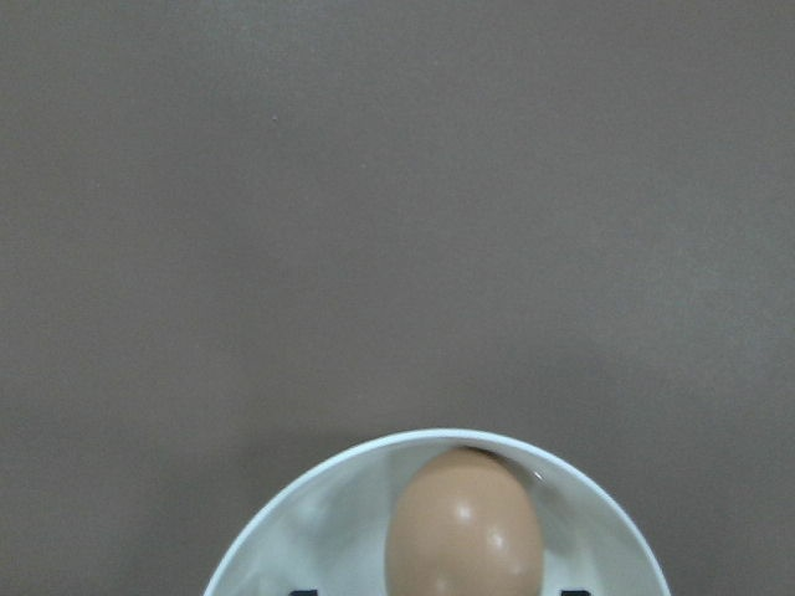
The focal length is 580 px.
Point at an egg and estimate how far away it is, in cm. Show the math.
Pixel: (465, 533)
Edges: (390, 522), (537, 522)
Size in pixels = 537 - 390 = 147 px
Physical size ~ 3.7 cm
Depth = focal length * physical size / size in pixels = 580 * 3.7 / 147 = 14.6 cm
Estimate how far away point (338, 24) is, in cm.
18.8
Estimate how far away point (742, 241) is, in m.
0.199
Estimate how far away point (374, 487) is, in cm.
17.1
